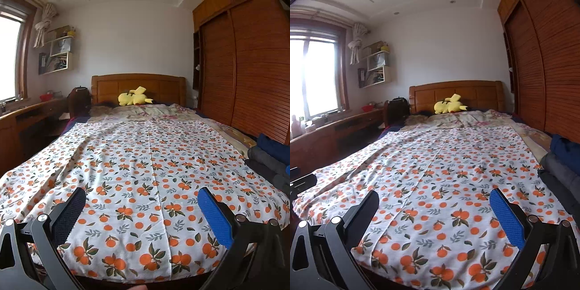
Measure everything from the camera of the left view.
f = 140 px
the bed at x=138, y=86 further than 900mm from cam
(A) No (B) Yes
B
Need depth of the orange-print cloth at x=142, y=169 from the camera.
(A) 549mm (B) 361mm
A
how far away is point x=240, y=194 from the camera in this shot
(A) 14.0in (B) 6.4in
A
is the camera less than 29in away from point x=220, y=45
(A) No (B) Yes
A
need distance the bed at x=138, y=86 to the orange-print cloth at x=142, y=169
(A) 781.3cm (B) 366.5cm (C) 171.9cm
C
